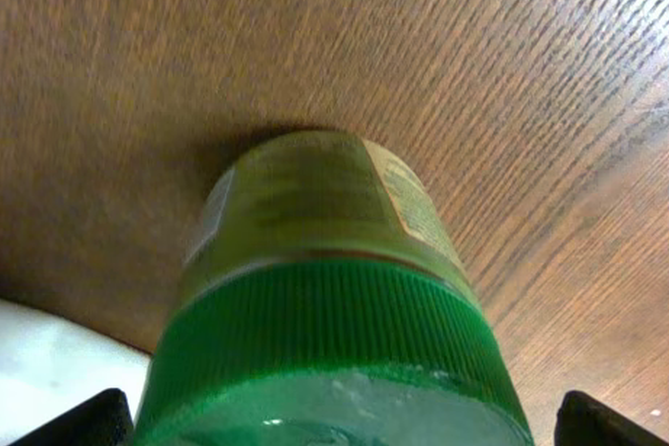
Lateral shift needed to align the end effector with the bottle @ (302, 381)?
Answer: 0.2 inches to the left
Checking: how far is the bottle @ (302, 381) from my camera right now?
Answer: 2.5 inches
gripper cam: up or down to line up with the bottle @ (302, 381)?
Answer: up
